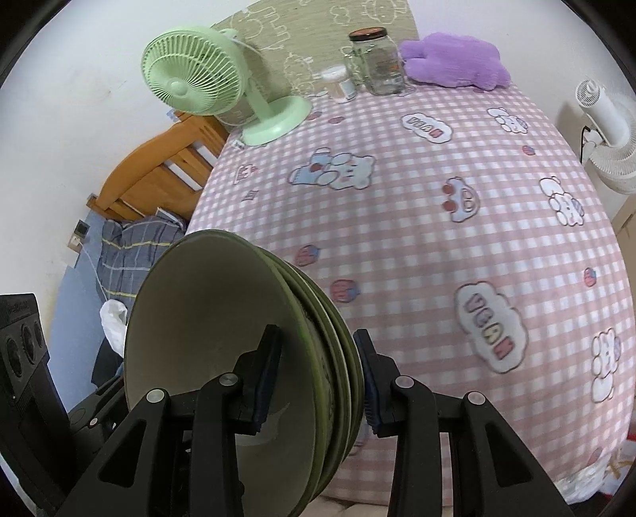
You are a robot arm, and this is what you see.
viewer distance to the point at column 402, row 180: 280 mm.
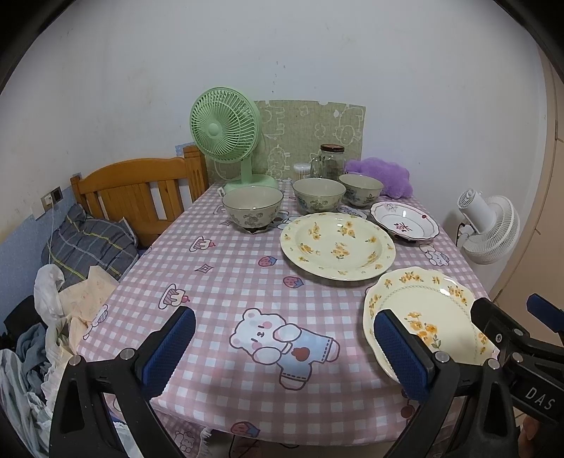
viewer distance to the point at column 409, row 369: 67 mm.
